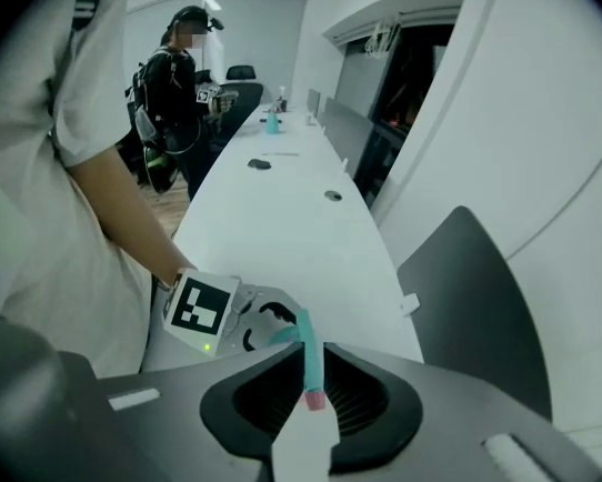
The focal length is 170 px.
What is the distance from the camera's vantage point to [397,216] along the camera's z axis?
2.197ft

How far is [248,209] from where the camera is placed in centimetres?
49.1

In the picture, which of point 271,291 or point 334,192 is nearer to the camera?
point 271,291

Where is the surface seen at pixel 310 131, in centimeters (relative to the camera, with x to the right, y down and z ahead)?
(5.4, -75.1, 105.7)

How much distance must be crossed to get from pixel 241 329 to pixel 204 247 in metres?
0.27

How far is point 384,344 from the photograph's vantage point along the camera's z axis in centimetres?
28.1

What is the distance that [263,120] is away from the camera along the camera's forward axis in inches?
45.43

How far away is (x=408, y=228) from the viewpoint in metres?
0.61

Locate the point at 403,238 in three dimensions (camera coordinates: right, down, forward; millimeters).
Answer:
(430, -18, 633)

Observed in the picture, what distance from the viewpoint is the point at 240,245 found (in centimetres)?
40.5

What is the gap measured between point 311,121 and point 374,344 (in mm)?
1553

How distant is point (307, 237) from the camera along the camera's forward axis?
0.44 meters

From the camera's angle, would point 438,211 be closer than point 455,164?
No

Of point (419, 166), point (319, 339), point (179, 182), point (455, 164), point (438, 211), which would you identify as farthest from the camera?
point (179, 182)

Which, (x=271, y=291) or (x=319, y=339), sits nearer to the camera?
(x=271, y=291)

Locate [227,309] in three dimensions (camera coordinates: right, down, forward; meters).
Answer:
(-0.084, 0.075, 0.172)

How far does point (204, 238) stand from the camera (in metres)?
0.41

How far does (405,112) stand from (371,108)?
0.27 meters

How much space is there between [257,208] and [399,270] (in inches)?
16.80

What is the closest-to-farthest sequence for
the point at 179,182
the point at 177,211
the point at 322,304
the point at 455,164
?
the point at 322,304, the point at 455,164, the point at 177,211, the point at 179,182

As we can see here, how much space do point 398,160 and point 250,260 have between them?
0.67m

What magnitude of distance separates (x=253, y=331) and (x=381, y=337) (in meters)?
0.26

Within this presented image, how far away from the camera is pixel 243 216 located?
47.2cm
